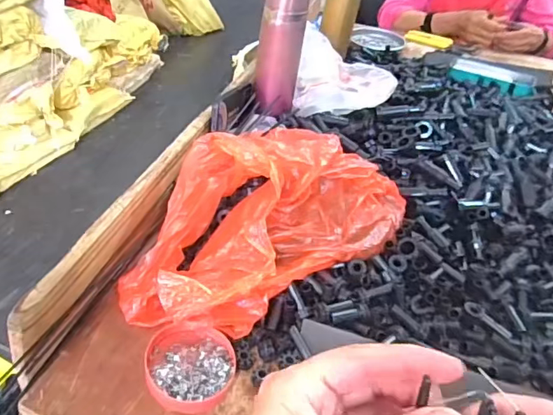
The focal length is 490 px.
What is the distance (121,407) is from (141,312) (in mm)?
93

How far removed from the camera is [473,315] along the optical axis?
53.4 centimetres

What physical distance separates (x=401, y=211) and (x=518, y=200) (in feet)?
0.65

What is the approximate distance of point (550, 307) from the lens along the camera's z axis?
59.6cm

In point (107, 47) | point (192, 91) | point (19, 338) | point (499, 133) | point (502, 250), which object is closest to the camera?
point (19, 338)

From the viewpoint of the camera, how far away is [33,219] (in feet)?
5.65

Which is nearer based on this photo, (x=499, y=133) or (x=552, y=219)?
(x=552, y=219)

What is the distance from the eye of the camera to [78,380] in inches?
16.87

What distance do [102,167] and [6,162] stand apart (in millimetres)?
399

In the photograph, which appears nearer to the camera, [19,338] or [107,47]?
[19,338]

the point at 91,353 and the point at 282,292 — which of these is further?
the point at 282,292

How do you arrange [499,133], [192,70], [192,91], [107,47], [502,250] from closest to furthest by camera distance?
[502,250] → [499,133] → [107,47] → [192,91] → [192,70]

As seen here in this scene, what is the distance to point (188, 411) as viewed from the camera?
0.43 metres

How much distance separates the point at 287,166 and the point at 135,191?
0.17 m

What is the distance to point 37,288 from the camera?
39.1cm

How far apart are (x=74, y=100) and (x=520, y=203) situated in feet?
5.72

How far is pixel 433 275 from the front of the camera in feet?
1.87

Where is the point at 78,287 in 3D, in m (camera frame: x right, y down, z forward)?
(-0.184, 0.074, 0.436)

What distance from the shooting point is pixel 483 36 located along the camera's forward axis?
48.95 inches

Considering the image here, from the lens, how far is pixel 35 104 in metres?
1.70

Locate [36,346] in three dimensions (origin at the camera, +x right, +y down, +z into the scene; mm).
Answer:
(-206, 119, 400)

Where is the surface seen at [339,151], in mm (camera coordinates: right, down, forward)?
(68, -66, 583)

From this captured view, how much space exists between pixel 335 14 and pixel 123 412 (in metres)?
0.82
